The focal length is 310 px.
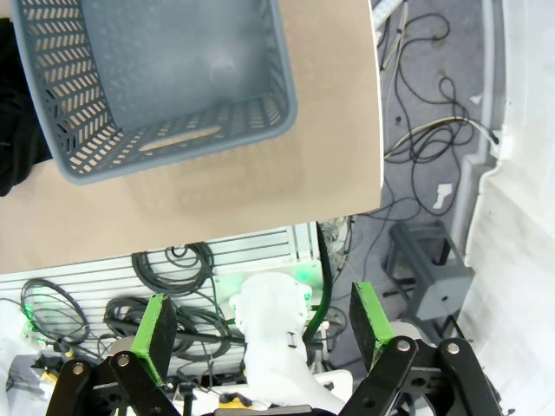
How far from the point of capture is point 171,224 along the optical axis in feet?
1.397

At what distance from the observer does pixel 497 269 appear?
1.301m

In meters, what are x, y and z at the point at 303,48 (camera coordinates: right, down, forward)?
(0.028, -0.186, 0.316)

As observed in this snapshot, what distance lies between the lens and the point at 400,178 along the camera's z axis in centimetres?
141.5

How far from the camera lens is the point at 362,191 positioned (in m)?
0.419

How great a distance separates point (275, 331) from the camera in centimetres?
55.3

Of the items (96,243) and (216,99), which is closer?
(216,99)

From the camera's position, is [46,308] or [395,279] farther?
[395,279]

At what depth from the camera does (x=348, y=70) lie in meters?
0.332

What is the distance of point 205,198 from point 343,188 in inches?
7.21

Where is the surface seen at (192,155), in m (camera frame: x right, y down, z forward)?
(-0.068, -0.049, 0.242)

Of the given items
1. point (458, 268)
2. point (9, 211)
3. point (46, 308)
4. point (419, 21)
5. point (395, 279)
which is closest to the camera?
point (9, 211)

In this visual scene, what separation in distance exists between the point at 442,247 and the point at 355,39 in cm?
149.1

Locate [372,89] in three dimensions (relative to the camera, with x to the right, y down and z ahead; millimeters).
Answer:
(113, -152, 345)

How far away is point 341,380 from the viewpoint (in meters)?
0.796

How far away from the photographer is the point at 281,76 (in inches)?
9.60

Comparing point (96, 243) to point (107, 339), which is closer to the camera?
point (96, 243)

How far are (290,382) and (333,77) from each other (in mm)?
444

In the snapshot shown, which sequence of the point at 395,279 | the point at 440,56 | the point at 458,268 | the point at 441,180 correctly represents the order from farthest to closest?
the point at 395,279, the point at 441,180, the point at 458,268, the point at 440,56

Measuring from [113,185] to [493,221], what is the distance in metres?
1.592

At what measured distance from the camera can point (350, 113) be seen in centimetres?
36.1

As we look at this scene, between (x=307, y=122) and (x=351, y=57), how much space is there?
0.311ft

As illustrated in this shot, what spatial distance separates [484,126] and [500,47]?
408 millimetres
